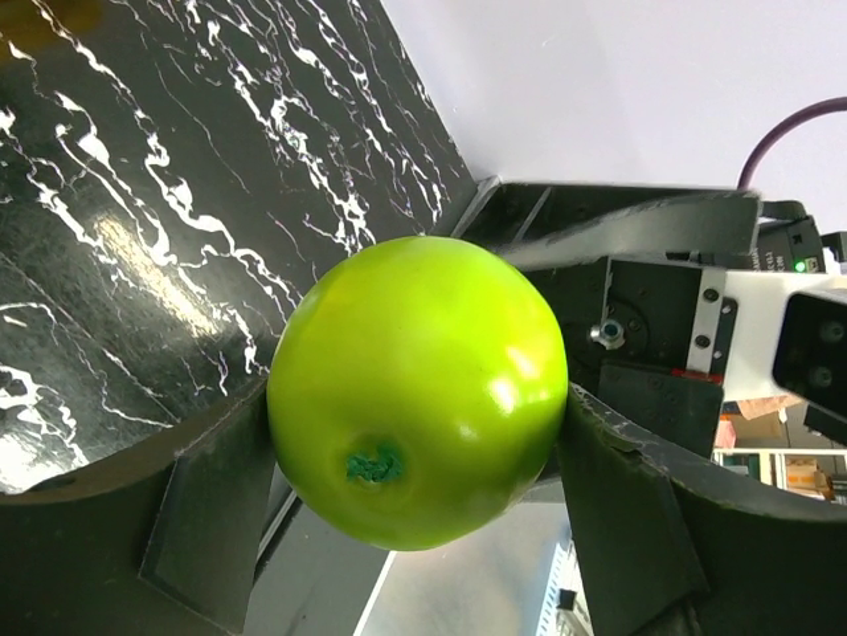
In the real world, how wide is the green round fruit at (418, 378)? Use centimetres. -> 6.9cm
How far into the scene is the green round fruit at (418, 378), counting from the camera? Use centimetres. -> 10.7cm
